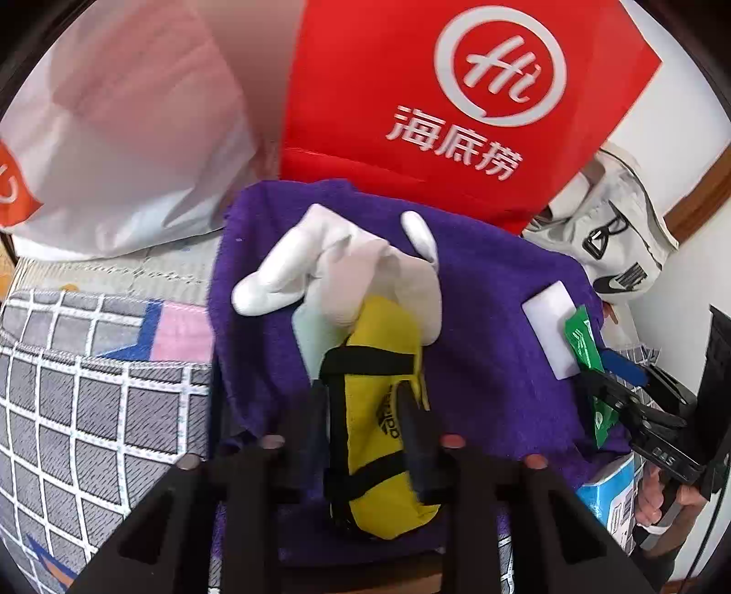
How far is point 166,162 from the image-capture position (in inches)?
4.04

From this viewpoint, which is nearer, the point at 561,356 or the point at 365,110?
the point at 365,110

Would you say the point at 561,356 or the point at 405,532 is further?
the point at 561,356

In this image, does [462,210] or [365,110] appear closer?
[365,110]

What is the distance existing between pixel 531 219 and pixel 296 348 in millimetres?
230

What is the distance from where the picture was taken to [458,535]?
4.4cm

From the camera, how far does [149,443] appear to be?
0.354 ft

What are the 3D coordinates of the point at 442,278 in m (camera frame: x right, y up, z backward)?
(0.062, 0.029, -0.206)

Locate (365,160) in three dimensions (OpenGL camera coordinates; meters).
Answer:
(0.003, 0.106, -0.169)

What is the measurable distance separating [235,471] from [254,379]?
72 mm

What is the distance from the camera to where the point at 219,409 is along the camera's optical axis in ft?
0.352

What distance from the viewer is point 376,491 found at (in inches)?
3.90

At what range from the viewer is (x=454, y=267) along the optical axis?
0.213 metres

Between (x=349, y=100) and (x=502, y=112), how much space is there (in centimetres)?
9.5

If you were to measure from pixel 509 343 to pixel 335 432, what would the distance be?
16.9cm

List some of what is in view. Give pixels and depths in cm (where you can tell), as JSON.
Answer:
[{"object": "blue box", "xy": [612, 493]}, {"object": "grey checked cloth", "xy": [91, 411]}, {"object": "red paper bag", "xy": [457, 114], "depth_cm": 13.0}, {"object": "purple towel", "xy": [493, 320], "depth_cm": 20.8}, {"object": "white glove", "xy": [342, 269], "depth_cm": 13.1}, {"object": "white plastic bag", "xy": [114, 137]}]

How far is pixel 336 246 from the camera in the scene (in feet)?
0.457

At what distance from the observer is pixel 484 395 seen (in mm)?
176
